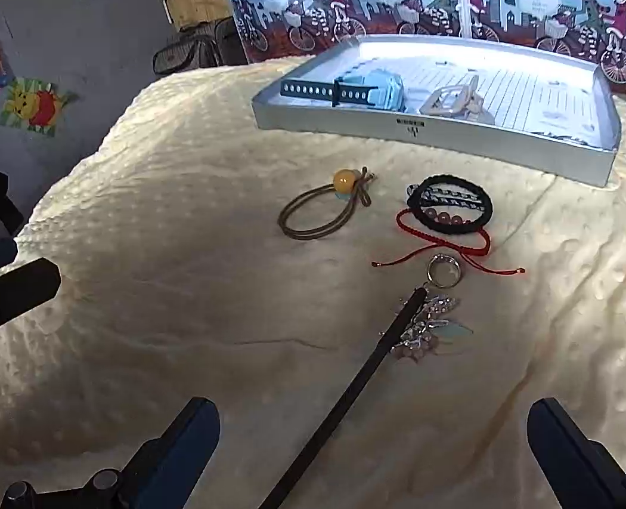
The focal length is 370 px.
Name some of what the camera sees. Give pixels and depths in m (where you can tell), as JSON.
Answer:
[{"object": "shallow silver tray", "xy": [427, 127], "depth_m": 0.271}, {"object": "yellow bead", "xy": [346, 182], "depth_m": 0.254}, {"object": "long dark hair stick", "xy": [320, 432], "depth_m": 0.149}, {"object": "red cord bracelet", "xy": [440, 241]}, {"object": "black bracelet", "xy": [451, 205]}]

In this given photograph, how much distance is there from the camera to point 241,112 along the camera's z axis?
39.5cm

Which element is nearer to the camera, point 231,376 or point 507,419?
point 507,419

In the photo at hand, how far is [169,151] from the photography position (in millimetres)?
352

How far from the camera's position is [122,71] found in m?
1.85

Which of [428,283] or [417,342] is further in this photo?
[428,283]

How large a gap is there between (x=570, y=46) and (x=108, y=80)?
2.26 metres

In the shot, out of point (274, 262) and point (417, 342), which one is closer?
point (417, 342)

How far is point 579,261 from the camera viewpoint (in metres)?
0.18

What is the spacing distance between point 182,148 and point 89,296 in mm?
183

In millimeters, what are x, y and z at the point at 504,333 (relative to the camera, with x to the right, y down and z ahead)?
(98, 39, 167)

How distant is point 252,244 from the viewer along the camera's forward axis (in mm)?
246

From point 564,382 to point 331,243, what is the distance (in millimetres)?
159

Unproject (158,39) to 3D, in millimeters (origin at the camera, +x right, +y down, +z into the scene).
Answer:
(-1076, -1444, 1994)

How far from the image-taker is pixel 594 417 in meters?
0.12

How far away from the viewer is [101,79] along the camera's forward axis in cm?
174.4

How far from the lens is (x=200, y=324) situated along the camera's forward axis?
0.21 m

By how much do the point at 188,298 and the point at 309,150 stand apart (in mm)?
172
